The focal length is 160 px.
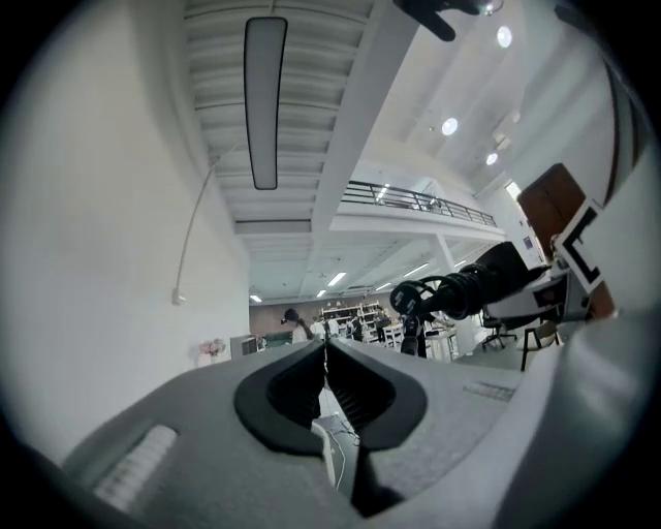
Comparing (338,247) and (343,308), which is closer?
(338,247)

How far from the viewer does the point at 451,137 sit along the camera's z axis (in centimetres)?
368.6

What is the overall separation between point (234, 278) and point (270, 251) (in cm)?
116.4

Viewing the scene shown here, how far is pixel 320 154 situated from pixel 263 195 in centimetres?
84.9

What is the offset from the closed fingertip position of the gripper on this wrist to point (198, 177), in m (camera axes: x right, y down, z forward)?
(-1.067, -0.764, 0.875)

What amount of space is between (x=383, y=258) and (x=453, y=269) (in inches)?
73.76

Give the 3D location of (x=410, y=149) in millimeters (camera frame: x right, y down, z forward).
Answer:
(2979, -4030, 4432)

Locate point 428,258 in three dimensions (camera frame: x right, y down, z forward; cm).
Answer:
(340.4, -12.9, 470.2)

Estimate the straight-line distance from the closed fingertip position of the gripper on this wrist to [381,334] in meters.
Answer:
6.486

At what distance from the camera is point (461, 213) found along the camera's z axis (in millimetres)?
3957

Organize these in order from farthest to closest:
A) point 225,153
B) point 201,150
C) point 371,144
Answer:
point 371,144, point 225,153, point 201,150

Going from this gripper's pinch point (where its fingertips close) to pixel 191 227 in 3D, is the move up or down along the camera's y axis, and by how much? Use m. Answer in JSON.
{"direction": "up", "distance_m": 0.319}

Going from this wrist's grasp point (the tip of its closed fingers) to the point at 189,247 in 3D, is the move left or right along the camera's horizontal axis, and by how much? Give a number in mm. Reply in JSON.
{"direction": "left", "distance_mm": 1017}

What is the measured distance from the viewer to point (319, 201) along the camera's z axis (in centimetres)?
188.3

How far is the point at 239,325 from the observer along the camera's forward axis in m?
1.947

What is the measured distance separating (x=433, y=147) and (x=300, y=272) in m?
6.367

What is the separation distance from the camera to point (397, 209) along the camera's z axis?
2.698 m

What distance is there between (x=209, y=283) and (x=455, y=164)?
27.844ft

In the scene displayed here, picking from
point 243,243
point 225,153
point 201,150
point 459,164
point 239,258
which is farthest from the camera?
point 459,164

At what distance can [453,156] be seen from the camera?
4.389 metres

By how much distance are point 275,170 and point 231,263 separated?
141.8cm

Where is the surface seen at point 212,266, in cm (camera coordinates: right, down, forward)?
(-110.5, 3.3, 131.7)

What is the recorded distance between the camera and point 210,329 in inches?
44.45

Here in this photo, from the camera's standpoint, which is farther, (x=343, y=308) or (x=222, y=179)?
(x=343, y=308)

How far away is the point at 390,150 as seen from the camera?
420.5 centimetres

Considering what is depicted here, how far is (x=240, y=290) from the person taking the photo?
2.198 meters

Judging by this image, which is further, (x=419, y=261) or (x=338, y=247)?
(x=419, y=261)
